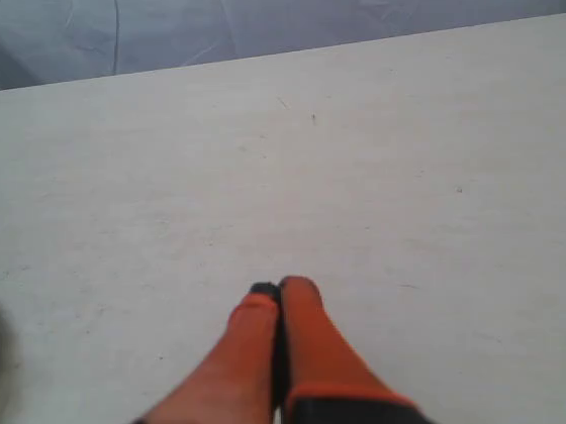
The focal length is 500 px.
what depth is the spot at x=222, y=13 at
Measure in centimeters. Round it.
68
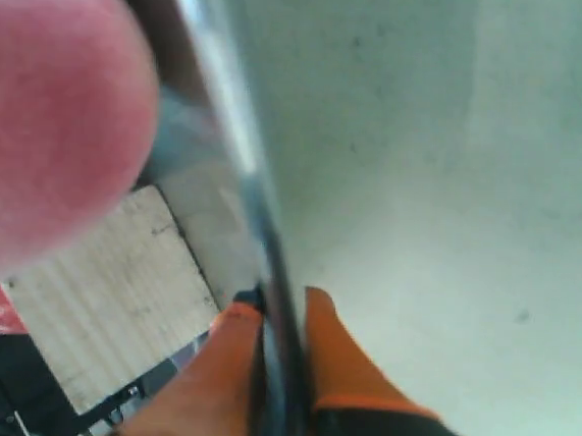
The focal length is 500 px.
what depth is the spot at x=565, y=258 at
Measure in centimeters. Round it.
12
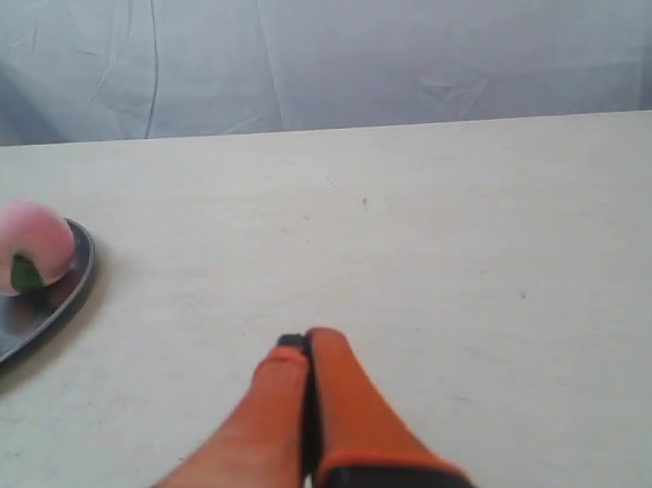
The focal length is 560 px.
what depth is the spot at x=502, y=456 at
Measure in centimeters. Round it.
29
